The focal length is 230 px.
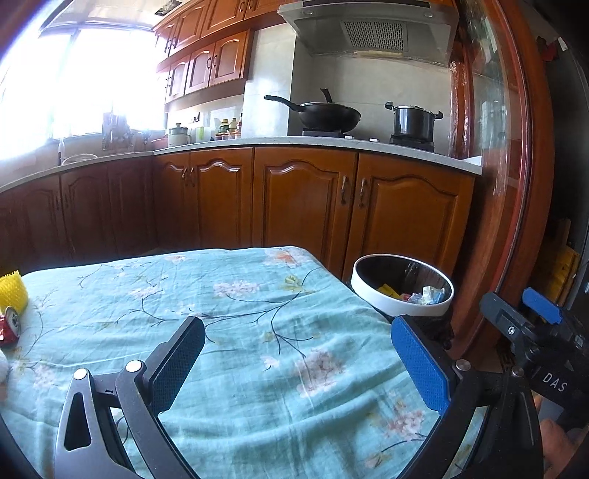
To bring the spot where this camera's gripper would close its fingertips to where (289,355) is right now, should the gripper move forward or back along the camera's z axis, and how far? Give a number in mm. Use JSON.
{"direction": "forward", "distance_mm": 107}

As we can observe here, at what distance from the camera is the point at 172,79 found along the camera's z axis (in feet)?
4.218

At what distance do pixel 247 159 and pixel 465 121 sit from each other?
1.168 m

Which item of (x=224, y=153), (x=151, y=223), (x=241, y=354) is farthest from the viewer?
(x=151, y=223)

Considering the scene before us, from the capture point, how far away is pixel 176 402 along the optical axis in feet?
0.520

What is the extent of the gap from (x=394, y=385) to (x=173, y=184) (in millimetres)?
1452

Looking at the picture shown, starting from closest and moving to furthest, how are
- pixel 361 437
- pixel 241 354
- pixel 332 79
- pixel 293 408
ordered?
pixel 361 437 < pixel 293 408 < pixel 241 354 < pixel 332 79

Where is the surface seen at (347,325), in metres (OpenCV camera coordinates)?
(0.065, 0.097, 0.286)

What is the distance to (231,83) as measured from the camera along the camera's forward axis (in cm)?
117.0

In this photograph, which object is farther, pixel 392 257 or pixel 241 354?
pixel 392 257

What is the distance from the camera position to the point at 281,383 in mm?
200

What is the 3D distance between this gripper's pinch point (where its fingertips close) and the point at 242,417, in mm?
125

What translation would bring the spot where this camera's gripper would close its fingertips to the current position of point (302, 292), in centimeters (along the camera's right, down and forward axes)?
(0.7, 3.0, 23.1)

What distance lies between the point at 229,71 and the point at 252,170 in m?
0.848

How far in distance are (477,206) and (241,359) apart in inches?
36.96

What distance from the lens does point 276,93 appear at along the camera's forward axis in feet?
3.528

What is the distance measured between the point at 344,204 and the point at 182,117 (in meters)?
1.872

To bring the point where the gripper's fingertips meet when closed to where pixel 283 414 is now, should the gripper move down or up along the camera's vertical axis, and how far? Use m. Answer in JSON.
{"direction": "down", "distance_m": 0.111}

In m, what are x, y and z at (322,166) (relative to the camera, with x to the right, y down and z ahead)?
(0.093, -0.323, 0.827)

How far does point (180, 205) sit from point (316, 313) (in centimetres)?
124.2

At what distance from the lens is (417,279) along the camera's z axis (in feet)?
1.495

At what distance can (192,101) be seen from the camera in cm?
144.9

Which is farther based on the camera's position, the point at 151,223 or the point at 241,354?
the point at 151,223

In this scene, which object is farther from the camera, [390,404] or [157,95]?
[157,95]

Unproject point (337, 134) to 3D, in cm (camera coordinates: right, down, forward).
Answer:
(17.7, -52.5, 92.8)

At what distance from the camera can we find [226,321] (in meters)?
0.284

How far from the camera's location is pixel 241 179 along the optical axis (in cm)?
100.1
